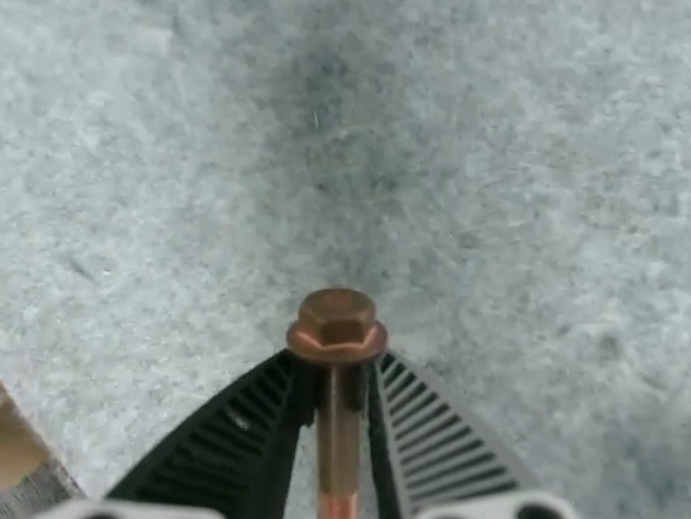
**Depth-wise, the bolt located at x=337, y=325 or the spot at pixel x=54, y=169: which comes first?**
bolt located at x=337, y=325

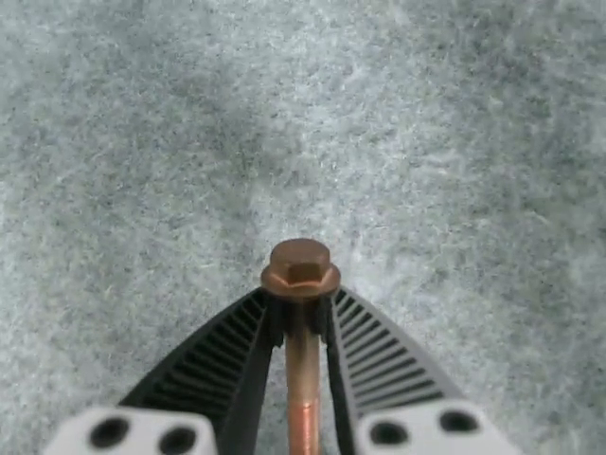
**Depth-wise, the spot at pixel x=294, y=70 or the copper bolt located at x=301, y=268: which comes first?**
copper bolt located at x=301, y=268

